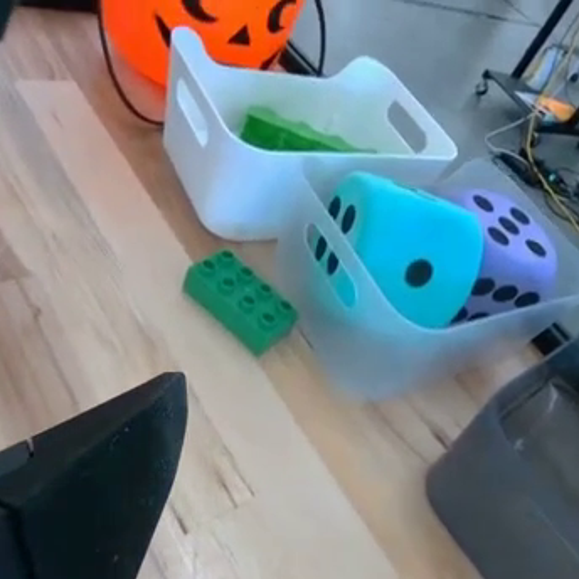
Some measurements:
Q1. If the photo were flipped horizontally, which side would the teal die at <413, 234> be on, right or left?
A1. Left

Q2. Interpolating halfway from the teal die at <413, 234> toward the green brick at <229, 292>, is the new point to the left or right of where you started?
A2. Left

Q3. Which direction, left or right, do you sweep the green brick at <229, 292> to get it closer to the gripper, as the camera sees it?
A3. Right

